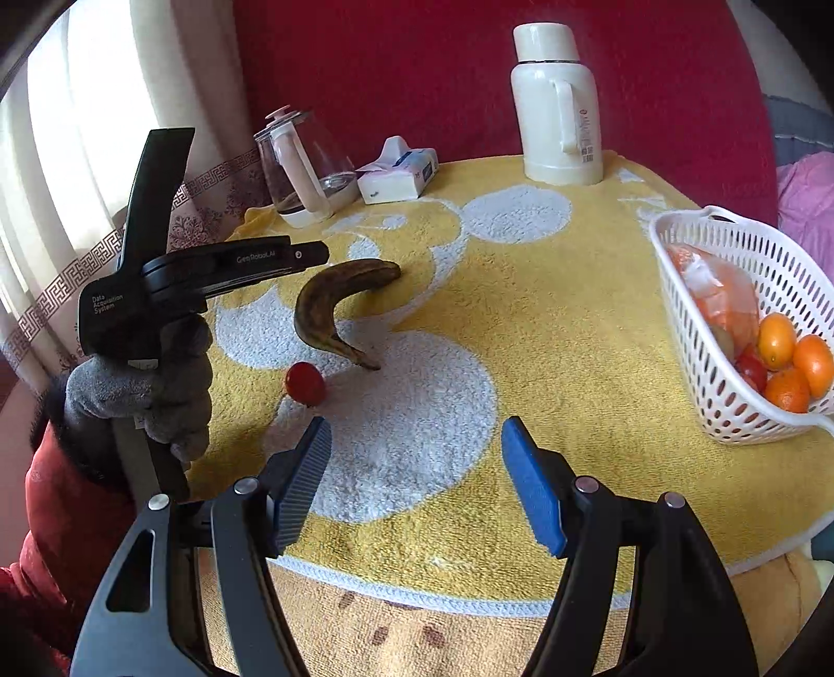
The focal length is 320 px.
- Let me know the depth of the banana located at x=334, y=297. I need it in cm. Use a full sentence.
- The banana located at x=334, y=297 sits 24.1 cm from the camera.
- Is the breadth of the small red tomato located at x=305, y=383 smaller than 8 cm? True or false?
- true
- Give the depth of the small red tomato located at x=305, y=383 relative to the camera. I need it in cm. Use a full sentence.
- The small red tomato located at x=305, y=383 lies at roughly 20.1 cm from the camera.
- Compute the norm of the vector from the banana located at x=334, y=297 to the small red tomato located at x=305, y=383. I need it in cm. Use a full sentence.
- Going straight from the banana located at x=334, y=297 to the small red tomato located at x=305, y=383 covers 7.4 cm.
